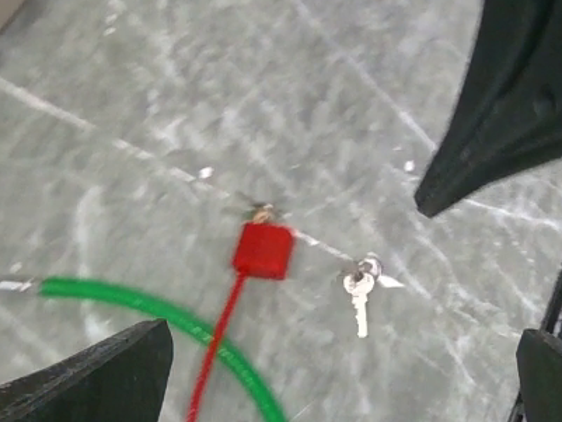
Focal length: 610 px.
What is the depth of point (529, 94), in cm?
19.7
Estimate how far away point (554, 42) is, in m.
0.177
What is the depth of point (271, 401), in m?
0.366
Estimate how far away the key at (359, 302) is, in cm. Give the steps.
True size ≈ 4.2 cm
Edges: (359, 274), (359, 337)
Size in the image = 337 - 274 = 63 px
Distance = focal length · true size / size in the image = 610 · 4.2 / 63 = 40.7 cm
